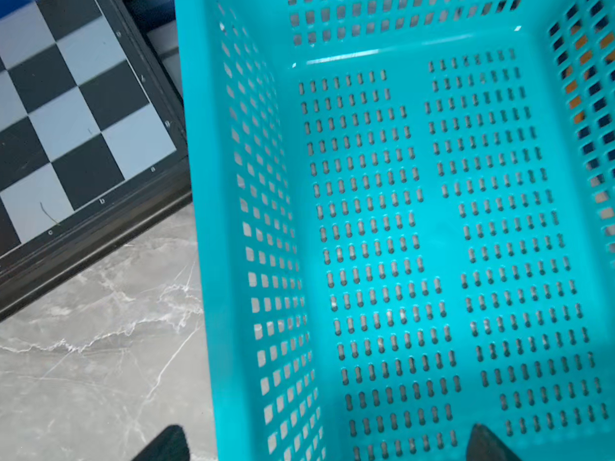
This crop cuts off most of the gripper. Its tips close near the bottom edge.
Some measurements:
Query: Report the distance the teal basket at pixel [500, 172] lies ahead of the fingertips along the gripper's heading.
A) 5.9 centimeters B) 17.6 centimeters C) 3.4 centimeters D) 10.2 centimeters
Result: B
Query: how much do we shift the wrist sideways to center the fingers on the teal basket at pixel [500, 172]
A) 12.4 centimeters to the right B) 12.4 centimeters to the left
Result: A
